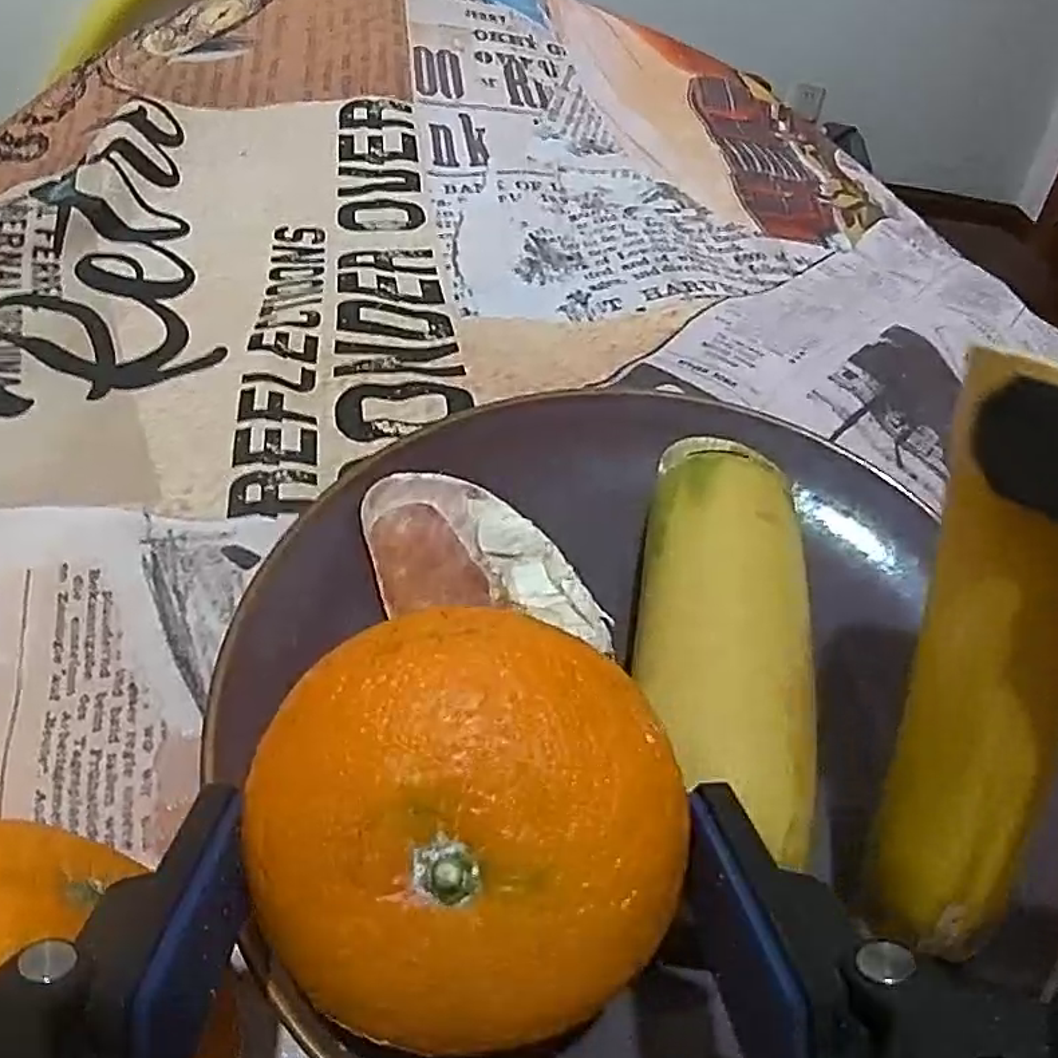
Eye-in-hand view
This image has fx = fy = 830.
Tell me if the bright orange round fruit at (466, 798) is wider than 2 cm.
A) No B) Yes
B
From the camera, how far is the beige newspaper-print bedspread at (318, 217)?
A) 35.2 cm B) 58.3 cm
A
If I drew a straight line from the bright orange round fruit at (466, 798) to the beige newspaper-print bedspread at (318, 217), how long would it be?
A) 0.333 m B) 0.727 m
A
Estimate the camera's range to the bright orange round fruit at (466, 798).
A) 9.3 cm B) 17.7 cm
A
